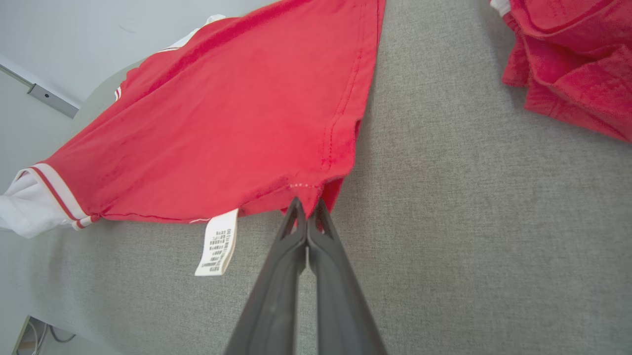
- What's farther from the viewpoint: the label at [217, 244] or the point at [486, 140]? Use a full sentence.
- Looking at the label at [217, 244] and the point at [486, 140], the one further back is the point at [486, 140].
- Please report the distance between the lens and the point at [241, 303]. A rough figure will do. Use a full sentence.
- In this image, the depth of the point at [241, 303] is roughly 18 centimetres.
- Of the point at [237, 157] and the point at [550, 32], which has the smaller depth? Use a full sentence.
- Measured from the camera, the closer of the point at [237, 157] and the point at [550, 32] is the point at [550, 32].
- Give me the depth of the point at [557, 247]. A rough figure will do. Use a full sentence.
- The point at [557, 247] is at a depth of 12 centimetres.
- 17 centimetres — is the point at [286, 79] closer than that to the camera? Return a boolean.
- False
